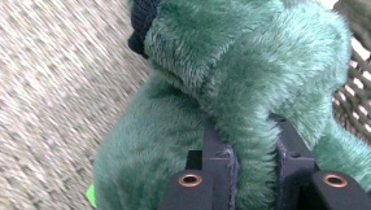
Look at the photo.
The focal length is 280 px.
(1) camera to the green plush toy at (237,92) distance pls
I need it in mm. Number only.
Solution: 89
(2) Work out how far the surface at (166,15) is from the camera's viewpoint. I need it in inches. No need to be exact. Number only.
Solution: 4
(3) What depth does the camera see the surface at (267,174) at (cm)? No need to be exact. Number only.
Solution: 8
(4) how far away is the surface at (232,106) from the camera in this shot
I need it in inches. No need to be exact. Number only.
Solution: 4
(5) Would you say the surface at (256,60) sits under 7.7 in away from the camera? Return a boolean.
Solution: true
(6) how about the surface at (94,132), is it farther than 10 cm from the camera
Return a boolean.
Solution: true
